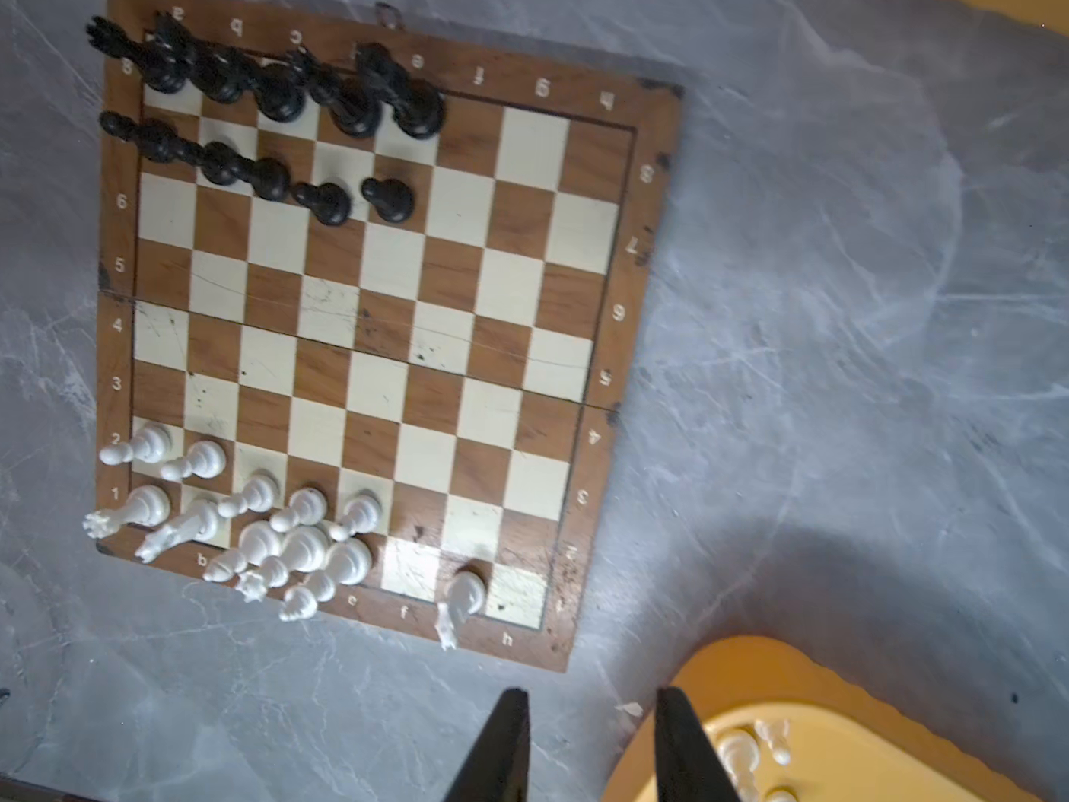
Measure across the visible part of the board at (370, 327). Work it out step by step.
True span ~ 23.9 cm
Opposite edges: (99, 272), (626, 379)
Span in pixels = sqrt((626 - 99)**2 + (379 - 272)**2) = 538 px
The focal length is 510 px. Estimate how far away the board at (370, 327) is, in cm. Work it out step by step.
Depth = focal length * true span / span in pixels = 510 * 23.9 / 538 = 22.7 cm
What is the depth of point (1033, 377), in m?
0.214
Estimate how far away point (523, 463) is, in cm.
22.4
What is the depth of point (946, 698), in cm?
24.0
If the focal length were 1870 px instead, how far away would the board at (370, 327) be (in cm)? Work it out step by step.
Depth = focal length * true span / span in pixels = 1870 * 23.9 / 538 = 83.1 cm
